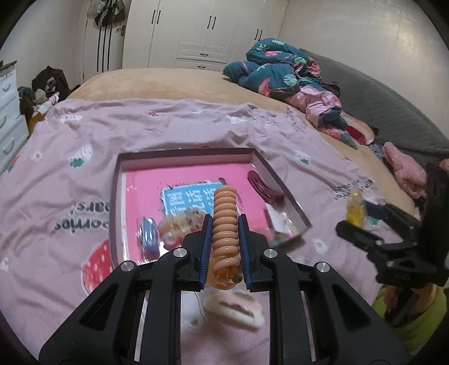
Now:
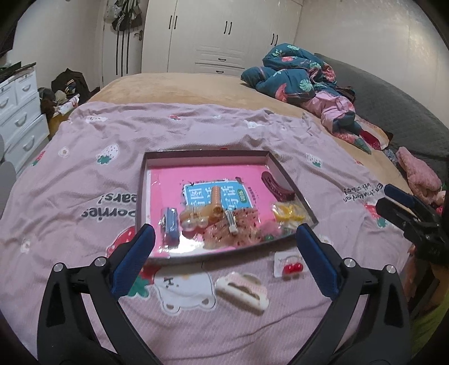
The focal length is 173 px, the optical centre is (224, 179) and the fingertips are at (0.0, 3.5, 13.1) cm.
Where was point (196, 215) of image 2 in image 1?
[176, 226]
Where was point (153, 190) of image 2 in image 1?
[129, 196]
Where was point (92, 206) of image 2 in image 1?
[64, 216]
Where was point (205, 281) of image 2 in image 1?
[193, 300]
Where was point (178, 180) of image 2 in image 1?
[155, 184]
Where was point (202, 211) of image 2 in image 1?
[183, 219]
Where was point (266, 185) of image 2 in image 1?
[253, 186]
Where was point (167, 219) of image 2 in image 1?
[143, 232]
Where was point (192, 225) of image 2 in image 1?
[173, 237]
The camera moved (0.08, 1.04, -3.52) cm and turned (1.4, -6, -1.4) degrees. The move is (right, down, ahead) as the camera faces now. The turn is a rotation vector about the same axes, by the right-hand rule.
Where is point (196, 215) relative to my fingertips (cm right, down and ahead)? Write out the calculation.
Same point in image 1: (176, 226)
Lens distortion: too large to triangulate
Depth by eye ~ 26.0 cm
Right of the camera ~ -4.3 cm
Down from the camera ~ 5.6 cm
From the fingertips = (right, down, depth) - fingertips = (-4.3, 5.6, 26.0) - (0.0, 3.5, 13.1) = (-4.3, 2.1, 12.9) cm
Between the fingers? no
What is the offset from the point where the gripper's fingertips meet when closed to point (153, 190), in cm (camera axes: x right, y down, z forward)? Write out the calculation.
Same point in image 1: (129, 196)
Lens distortion: too large to triangulate
Depth by eye ~ 31.1 cm
Right of the camera ~ -13.5 cm
Down from the camera ~ 2.1 cm
From the fingertips = (right, down, depth) - fingertips = (-13.5, 2.1, 31.1) - (0.0, 3.5, 13.1) = (-13.5, -1.4, 18.0) cm
Between the fingers? no
